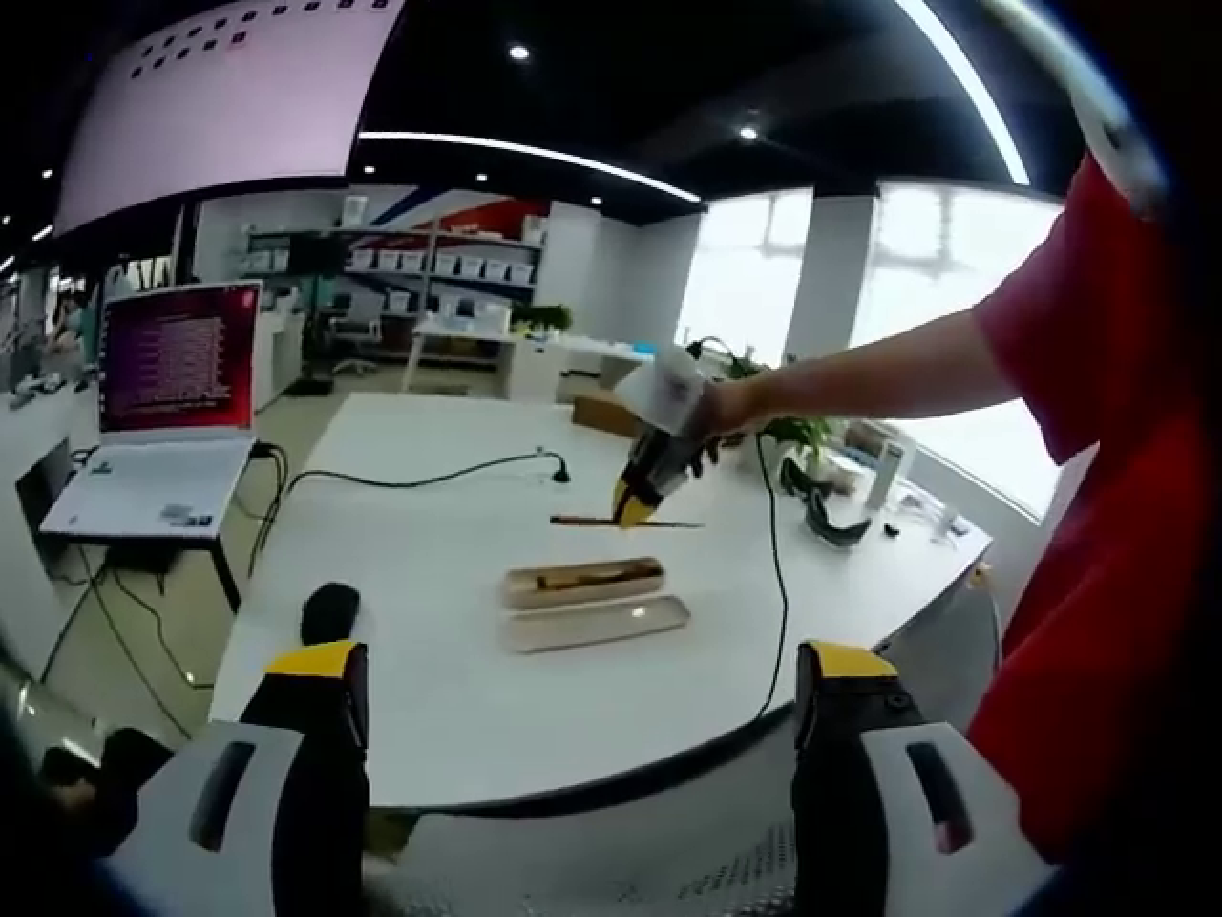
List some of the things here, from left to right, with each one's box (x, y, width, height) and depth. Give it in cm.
- black computer mouse: [300, 583, 61, 63]; 34.7 cm
- office chair: [328, 296, 54, 80]; 424.1 cm
- green potted plant: [512, 304, 61, 28]; 365.3 cm
- cardboard box: [571, 392, 69, 47]; 121.8 cm
- green potted plant: [727, 357, 104, 126]; 107.2 cm

